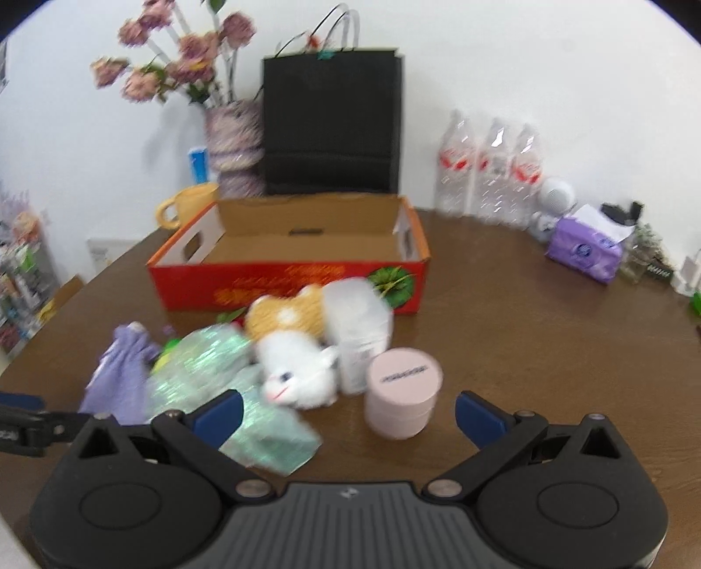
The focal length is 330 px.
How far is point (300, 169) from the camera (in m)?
0.564
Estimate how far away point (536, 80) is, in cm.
43.3
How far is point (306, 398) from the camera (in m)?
0.246
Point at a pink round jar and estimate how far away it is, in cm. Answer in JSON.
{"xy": [403, 396], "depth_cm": 22.6}
